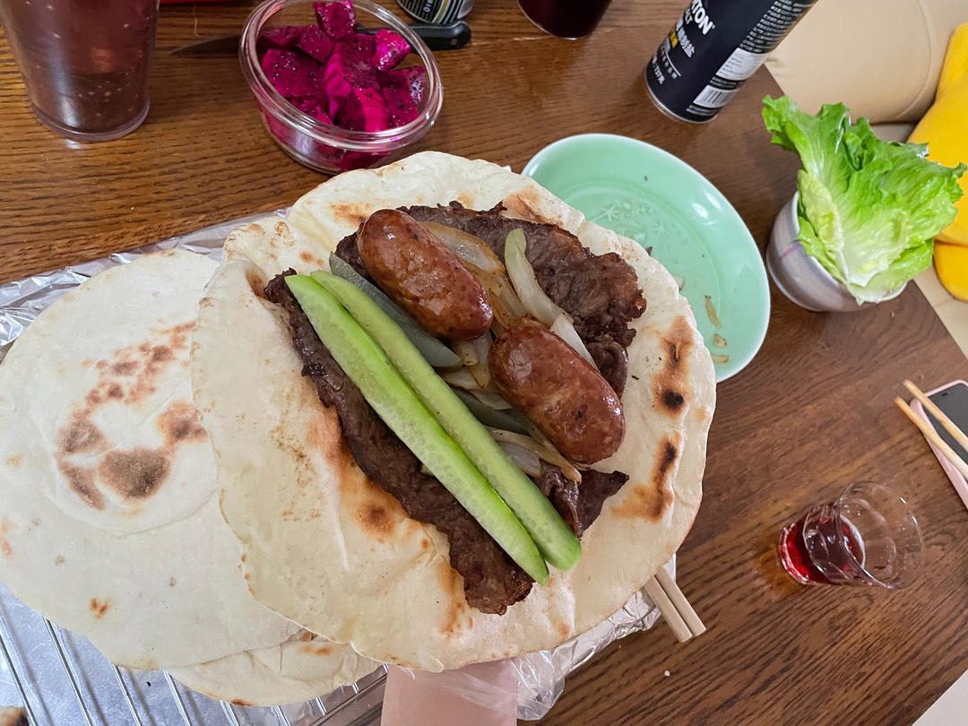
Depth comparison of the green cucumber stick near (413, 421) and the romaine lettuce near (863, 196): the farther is the romaine lettuce.
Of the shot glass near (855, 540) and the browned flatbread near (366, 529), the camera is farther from the shot glass.
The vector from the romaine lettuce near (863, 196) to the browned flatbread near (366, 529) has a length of 17.0 in.
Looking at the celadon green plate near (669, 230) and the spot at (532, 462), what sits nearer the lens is the spot at (532, 462).
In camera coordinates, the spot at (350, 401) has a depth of 11.7 in.
